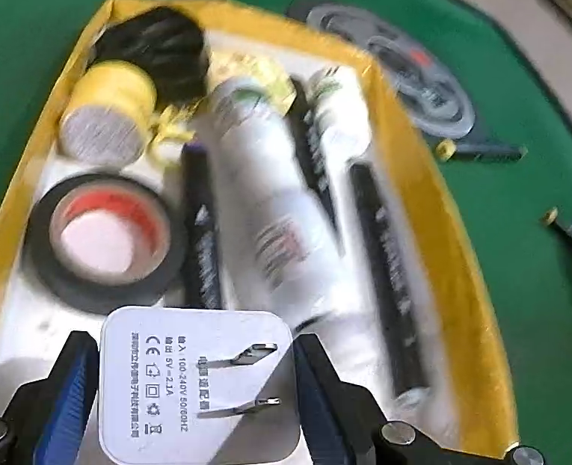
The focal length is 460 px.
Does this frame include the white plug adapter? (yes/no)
Yes.

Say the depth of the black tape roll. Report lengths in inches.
Approx. 7.0 in.

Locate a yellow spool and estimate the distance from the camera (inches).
(110, 113), 6.9 in

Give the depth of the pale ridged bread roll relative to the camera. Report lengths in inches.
No pale ridged bread roll in view, so I can't say.

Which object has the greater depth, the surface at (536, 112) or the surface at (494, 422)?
The surface at (536, 112).

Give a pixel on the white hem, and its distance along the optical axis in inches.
This photo doesn't show any white hem.

